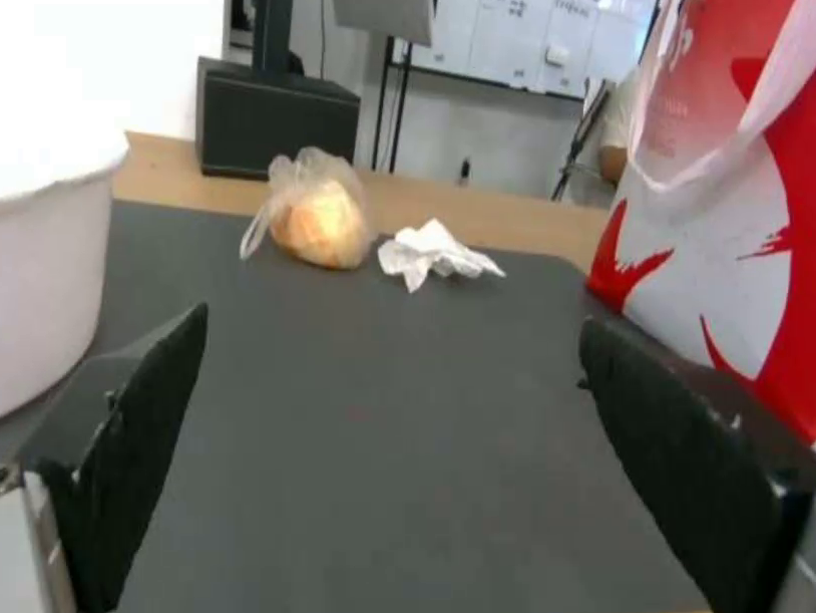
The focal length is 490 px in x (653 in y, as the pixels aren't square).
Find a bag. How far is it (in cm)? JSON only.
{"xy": [313, 211], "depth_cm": 44.1}
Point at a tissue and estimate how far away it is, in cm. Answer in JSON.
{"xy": [426, 249], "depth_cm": 48.2}
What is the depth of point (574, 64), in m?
3.038
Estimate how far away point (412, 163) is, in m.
3.197
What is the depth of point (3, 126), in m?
0.322
